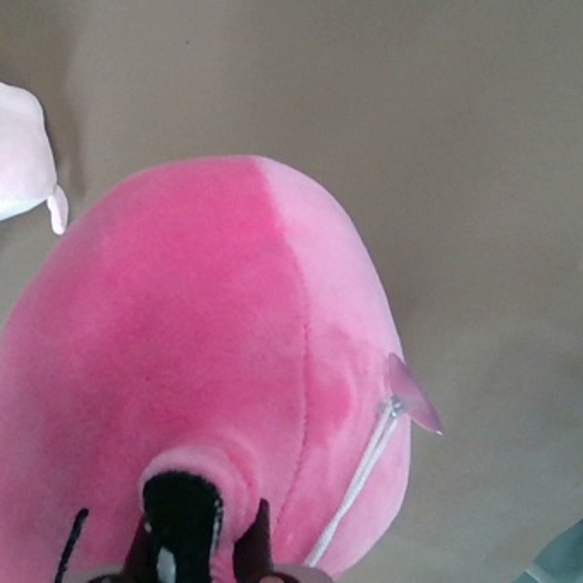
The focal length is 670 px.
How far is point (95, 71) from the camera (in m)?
0.467
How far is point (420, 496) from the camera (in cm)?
72.2
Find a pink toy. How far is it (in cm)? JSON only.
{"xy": [198, 365], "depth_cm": 17.1}
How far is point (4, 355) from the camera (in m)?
0.200
